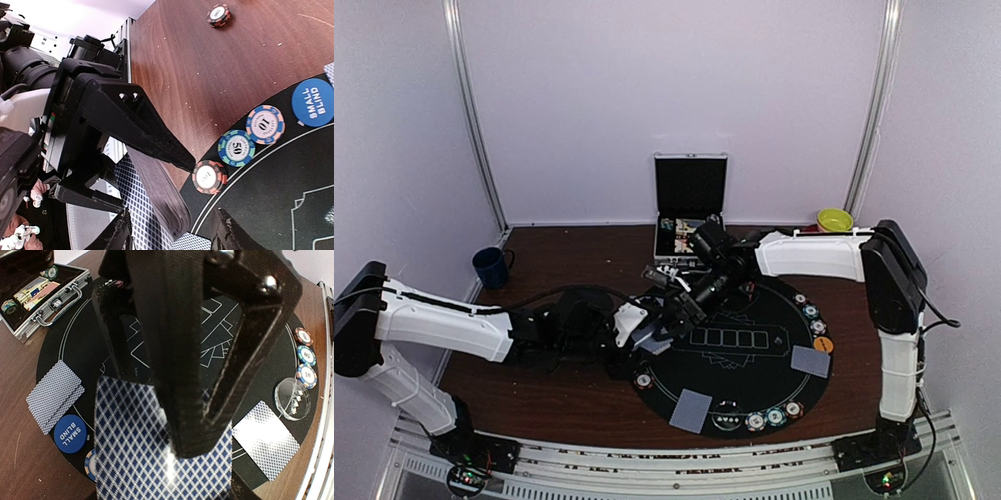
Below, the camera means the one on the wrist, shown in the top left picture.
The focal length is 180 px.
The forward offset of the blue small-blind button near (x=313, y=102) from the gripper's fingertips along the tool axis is 6.6 centimeters.
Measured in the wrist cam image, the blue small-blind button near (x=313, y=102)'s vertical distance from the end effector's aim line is 5.3 centimeters up.
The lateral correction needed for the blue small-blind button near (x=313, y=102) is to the right.
